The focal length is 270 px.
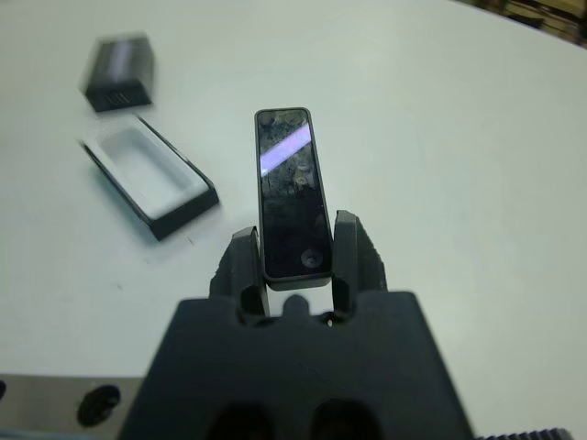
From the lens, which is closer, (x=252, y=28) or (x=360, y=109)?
(x=360, y=109)

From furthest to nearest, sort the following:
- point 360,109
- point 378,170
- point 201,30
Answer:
point 201,30 → point 360,109 → point 378,170

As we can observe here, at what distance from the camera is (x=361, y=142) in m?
0.240

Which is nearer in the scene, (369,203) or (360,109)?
(369,203)

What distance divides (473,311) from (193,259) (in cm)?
17.0

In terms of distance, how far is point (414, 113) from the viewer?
26.6 cm

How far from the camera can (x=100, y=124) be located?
24.9 cm

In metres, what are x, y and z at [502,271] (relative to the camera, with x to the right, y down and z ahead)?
(0.125, 0.023, 0.171)

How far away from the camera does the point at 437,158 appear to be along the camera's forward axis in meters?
0.230

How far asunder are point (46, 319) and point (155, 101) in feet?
0.715

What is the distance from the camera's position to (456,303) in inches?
6.24

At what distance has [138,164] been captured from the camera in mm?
216

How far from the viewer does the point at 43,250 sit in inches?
6.83

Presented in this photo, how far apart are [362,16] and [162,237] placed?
0.433 meters

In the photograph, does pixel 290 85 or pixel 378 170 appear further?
pixel 290 85

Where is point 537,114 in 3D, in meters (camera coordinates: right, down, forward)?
(0.235, -0.122, 0.269)

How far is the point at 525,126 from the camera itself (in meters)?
0.258

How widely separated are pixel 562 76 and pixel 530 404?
1.267 ft

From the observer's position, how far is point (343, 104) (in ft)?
0.896

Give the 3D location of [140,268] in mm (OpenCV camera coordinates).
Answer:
(-100, 20, 168)

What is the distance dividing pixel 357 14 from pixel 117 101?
36.3 cm

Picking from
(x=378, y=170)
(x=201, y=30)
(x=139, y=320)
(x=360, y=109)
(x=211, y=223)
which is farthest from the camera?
(x=201, y=30)

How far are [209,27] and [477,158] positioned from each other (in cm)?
38.5
